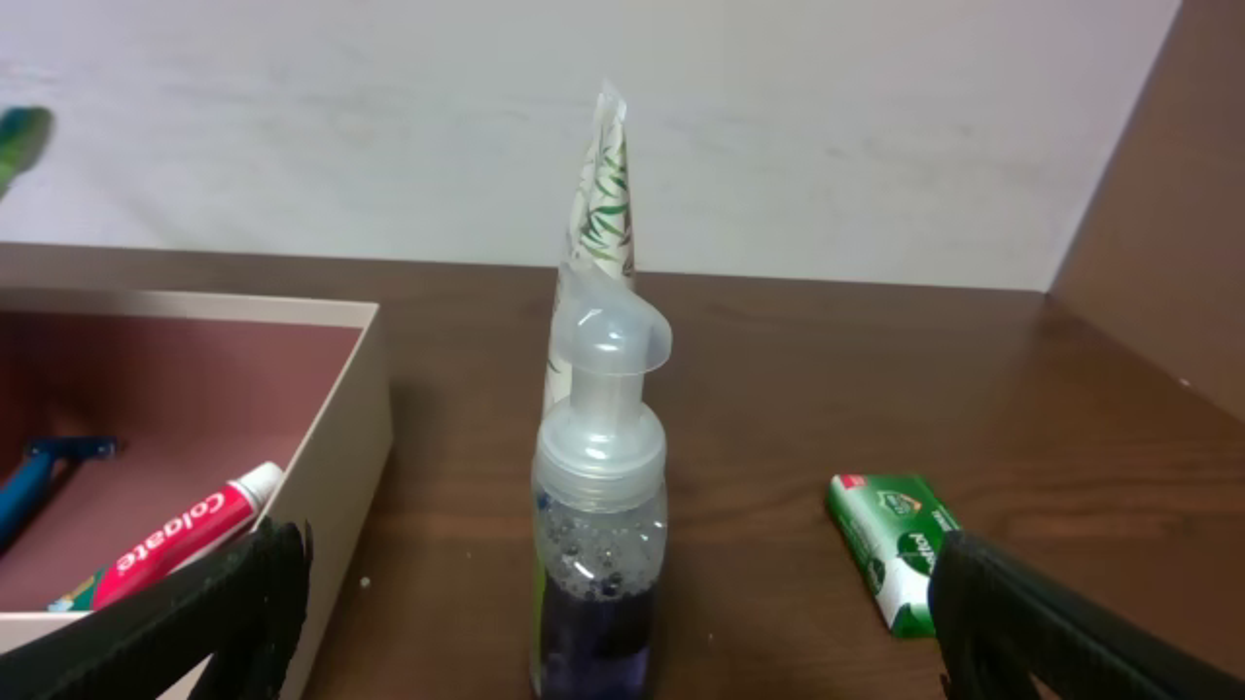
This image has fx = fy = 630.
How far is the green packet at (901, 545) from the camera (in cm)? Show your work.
True size ≈ 5.3 cm
Endpoints: (860, 567), (953, 520)
Size in pixels = sqrt((953 - 860)^2 + (567 - 520)^2) = 104 px
Depth = focal length * true size / size in pixels = 630 * 5.3 / 104 = 32.1 cm
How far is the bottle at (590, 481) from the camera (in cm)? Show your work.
True size ≈ 4.0 cm
Endpoints: (533, 480), (661, 483)
Size in pixels = sqrt((661 - 533)^2 + (483 - 480)^2) = 128 px
Depth = focal length * true size / size in pixels = 630 * 4.0 / 128 = 19.7 cm
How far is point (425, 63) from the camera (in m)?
0.510
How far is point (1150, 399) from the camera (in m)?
0.496
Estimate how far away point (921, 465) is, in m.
0.401
